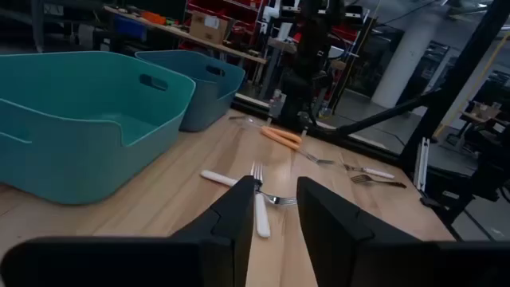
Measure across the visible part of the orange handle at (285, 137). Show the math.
Real size ~ 10.4 cm
Edges: (263, 126), (298, 144)
Size in pixels = sqrt((298 - 263)**2 + (144 - 126)**2) = 39 px
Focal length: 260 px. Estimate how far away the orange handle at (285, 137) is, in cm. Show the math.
Distance = focal length * real size / size in pixels = 260 * 10.4 / 39 = 69.3 cm
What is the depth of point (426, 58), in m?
4.79
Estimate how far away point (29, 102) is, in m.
0.35
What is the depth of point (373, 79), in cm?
508.7
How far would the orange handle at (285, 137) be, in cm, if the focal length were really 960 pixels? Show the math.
Distance = focal length * real size / size in pixels = 960 * 10.4 / 39 = 256.0 cm
